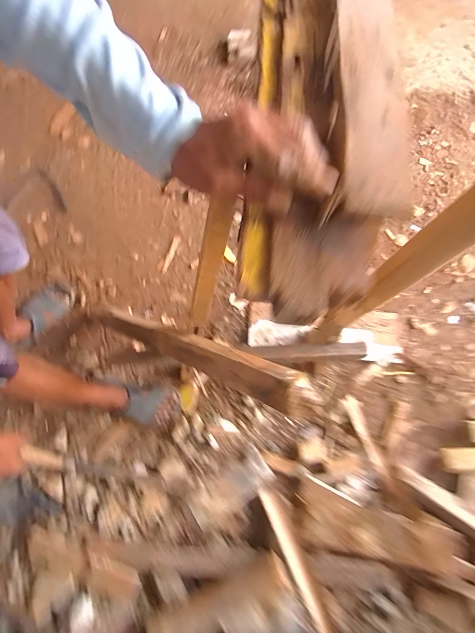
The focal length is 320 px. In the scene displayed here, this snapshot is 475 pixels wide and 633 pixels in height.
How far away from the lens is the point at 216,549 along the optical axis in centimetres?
87.4

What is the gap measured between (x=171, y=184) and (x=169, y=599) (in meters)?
1.245

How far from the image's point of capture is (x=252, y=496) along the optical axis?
0.906 m

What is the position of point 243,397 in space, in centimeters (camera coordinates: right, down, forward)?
(1.6, 24.9, 98.9)

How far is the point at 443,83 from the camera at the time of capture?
1350 mm

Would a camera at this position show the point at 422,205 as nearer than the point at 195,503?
No

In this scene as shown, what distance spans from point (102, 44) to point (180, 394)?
2.775ft

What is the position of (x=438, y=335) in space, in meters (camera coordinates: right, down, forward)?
(0.686, 0.062, 1.094)

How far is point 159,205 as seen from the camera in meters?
1.156

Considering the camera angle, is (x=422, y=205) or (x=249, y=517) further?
(x=422, y=205)

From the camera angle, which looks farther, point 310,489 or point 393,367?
point 393,367

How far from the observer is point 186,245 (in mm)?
1128

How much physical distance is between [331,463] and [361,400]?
0.677 ft

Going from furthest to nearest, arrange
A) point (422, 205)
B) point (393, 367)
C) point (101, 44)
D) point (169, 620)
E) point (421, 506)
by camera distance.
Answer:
point (422, 205) → point (393, 367) → point (421, 506) → point (169, 620) → point (101, 44)

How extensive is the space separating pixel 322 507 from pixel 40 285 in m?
1.102

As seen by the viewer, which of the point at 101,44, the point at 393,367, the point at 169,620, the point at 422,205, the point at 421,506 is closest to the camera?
the point at 101,44

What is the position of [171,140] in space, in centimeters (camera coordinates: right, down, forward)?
(-5.7, -15.1, 26.6)

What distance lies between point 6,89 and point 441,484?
2.166 metres

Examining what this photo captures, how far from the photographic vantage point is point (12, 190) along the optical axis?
118.2cm

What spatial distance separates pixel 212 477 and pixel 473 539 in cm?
70.1

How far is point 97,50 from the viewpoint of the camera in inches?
9.79

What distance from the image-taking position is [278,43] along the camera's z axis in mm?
348

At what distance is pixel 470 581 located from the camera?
0.831 meters
